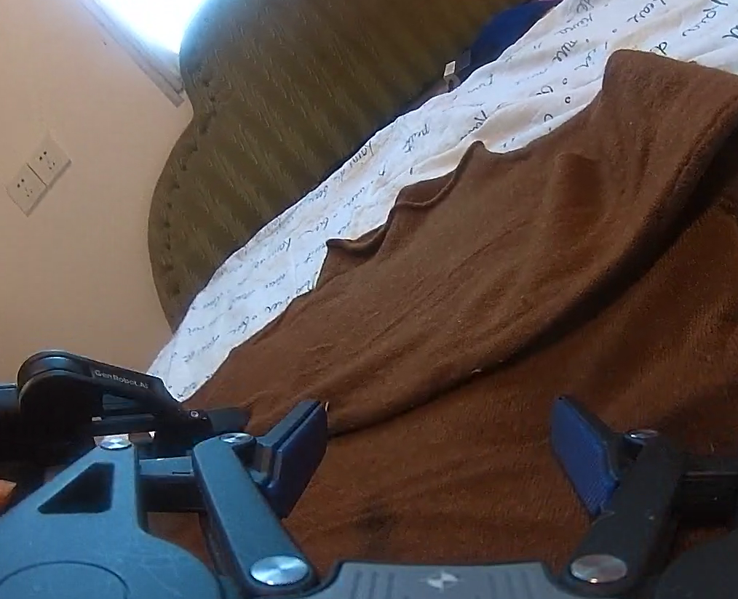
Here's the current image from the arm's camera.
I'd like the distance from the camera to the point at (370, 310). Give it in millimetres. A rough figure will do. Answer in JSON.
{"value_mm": 316}
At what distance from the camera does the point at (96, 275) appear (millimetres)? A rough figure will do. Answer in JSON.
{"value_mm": 1136}
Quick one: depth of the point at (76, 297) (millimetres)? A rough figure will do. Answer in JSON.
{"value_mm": 1125}
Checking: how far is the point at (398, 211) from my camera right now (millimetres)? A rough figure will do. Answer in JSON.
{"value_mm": 386}
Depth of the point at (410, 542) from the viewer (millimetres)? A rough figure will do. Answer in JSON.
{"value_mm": 151}
